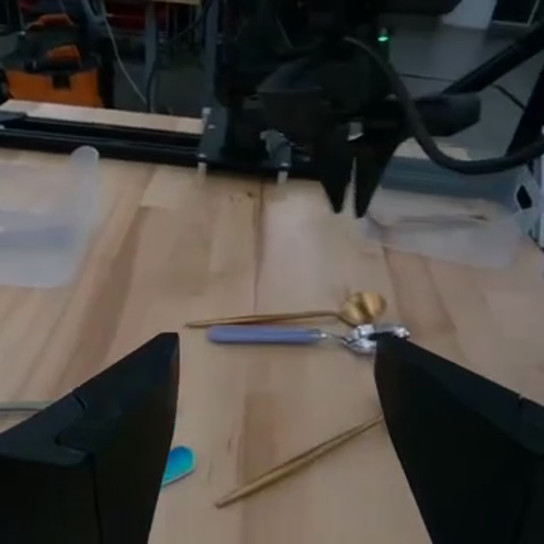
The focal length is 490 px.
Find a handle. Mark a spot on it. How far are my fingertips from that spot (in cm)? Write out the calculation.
Where the fingertips would meet: at (285, 362), depth ≈ 11.0 cm
Handle: at (225, 333), depth ≈ 40.6 cm
Forward = object depth - fingertip depth = 40.6 - 11.0 = 29.6 cm
Right of the fingertips ≈ -2.2 cm
Down from the fingertips ≈ 2.8 cm
Total distance = √(forward² + right² + down²) = √(29.6² + (-2.2)² + 2.8²) = 29.8 cm
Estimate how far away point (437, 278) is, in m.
0.505
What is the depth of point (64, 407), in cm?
7.0
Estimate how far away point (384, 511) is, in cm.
30.0
